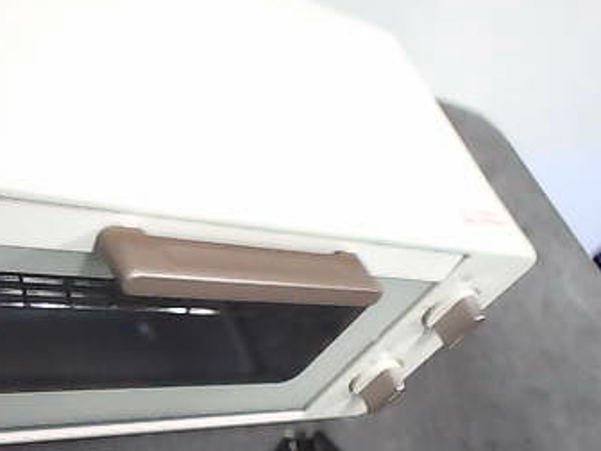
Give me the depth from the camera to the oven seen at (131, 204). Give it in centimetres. 30.2
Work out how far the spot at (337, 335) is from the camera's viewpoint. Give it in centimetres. 46.2
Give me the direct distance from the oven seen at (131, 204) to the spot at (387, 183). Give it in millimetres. 165
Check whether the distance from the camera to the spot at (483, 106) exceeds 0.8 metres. yes
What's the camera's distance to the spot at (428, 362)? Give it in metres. 0.713
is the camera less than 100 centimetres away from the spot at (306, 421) yes
